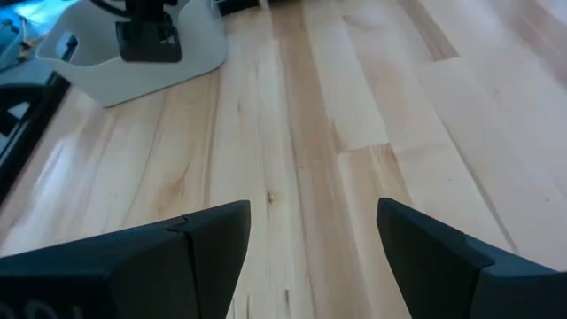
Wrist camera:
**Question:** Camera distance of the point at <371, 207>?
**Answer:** 202 millimeters

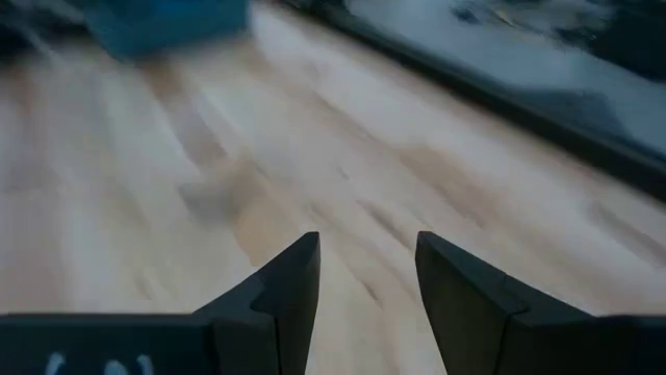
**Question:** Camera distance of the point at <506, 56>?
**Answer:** 2221 millimeters

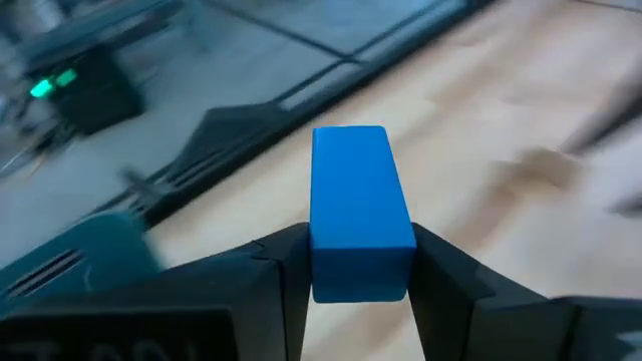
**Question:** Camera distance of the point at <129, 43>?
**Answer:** 2711 millimeters

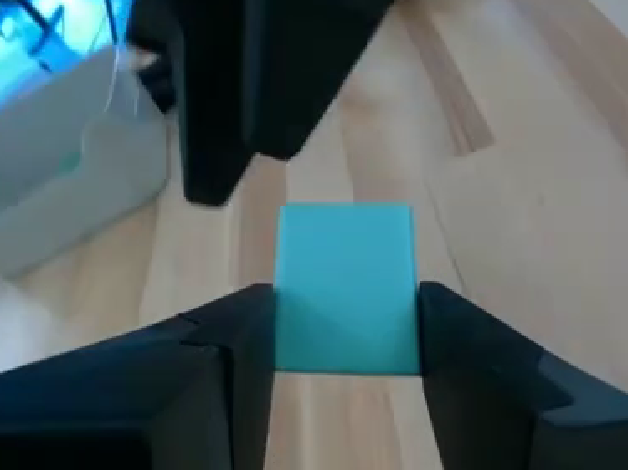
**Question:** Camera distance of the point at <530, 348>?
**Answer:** 78 millimeters

